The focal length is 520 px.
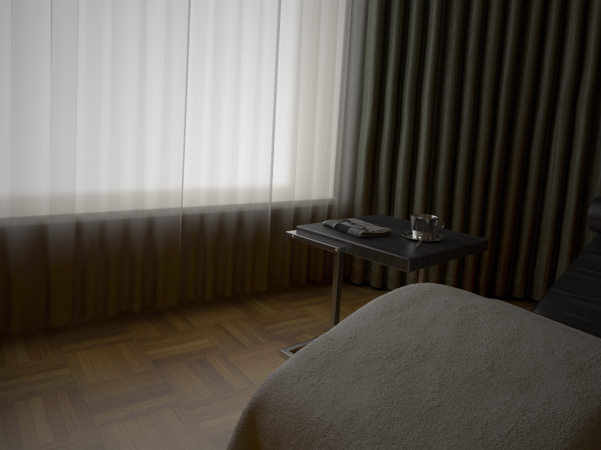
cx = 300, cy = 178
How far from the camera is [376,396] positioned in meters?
1.01

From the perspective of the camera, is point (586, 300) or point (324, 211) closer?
point (586, 300)

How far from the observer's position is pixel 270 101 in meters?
2.50

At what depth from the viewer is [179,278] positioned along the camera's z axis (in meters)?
2.36

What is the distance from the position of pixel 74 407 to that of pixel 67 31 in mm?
1327

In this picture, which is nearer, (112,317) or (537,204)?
(112,317)

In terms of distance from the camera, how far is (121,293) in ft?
7.35

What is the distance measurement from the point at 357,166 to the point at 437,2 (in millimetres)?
935

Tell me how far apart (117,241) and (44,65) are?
29.6 inches

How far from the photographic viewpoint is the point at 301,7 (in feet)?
8.22

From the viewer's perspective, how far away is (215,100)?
2.33 meters

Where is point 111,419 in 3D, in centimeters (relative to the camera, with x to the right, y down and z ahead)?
(-57, 72, 155)

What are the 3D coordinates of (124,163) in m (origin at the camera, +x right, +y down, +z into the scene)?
(-0.74, -0.06, 2.17)

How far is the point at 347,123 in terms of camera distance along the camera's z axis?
2770 millimetres

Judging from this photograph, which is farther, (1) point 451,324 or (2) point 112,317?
(2) point 112,317

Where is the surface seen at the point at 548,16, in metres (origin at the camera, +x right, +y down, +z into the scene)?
(1.23, -0.80, 2.57)

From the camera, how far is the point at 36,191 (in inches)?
79.1

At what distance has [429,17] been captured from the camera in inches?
103

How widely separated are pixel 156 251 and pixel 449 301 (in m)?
1.44

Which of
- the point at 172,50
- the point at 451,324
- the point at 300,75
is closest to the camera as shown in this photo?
the point at 451,324

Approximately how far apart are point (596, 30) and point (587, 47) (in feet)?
0.27

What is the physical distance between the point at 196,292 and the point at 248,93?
98 centimetres

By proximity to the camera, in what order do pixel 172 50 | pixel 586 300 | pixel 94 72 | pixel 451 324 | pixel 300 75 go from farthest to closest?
pixel 300 75, pixel 172 50, pixel 94 72, pixel 586 300, pixel 451 324
